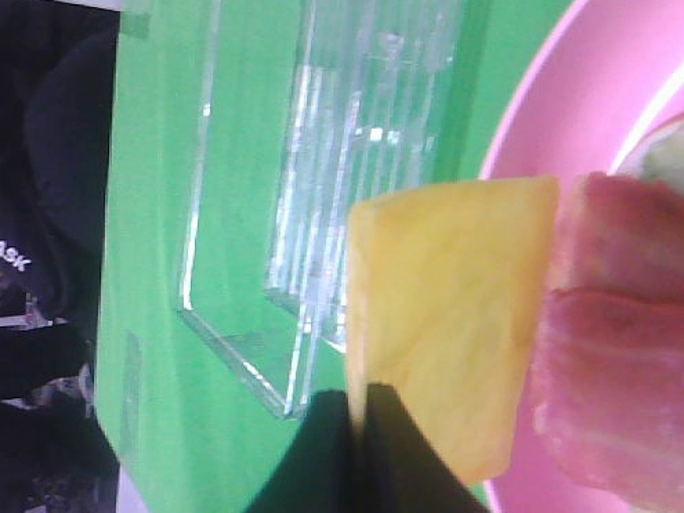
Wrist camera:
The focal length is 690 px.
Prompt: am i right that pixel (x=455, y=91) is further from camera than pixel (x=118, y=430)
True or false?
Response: False

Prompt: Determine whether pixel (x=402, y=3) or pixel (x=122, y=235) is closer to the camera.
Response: Pixel (x=402, y=3)

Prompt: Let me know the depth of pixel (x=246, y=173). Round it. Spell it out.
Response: Thirty-nine centimetres

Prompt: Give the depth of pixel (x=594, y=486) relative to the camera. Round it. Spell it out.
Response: Seventeen centimetres

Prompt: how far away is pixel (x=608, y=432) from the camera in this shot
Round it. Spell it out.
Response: Sixteen centimetres

